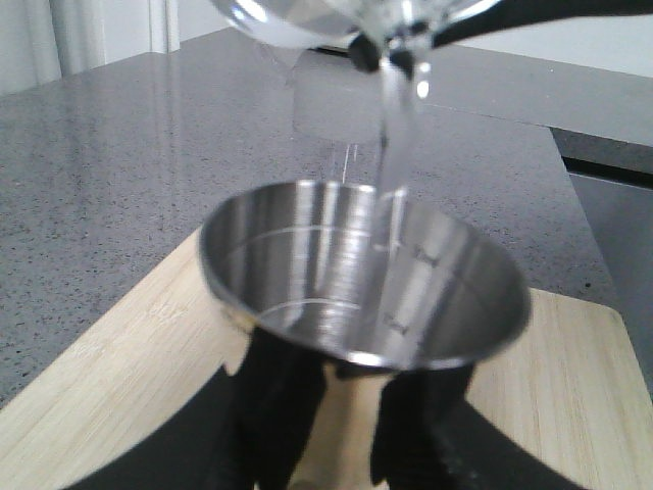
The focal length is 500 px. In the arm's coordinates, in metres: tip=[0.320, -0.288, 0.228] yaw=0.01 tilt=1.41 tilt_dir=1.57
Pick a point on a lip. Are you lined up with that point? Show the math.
Lip: pixel (393, 46)
Where the gripper would land if lowered straight down: (325, 367)
Error right in the image ≈ 0.006 m
Error up in the image ≈ 0.005 m
Image right, in the arm's axes = (cos(yaw), sin(yaw)) = (cos(0.01), sin(0.01)) = (1.000, 0.010)
Image up, in the arm's axes = (-sin(yaw), cos(yaw)) = (-0.010, 1.000)
Move = error right * image right + error up * image up = 0.006 * (1.000, 0.010) + 0.005 * (-0.010, 1.000) = (0.006, 0.005) m
Target = tip + move = (0.320, -0.288) + (0.006, 0.005) = (0.326, -0.283) m
Length of the move = sqrt(0.006^2 + 0.005^2) = 0.008 m
Lined up (within 0.02 m)? 0.008 < 0.02, so yes
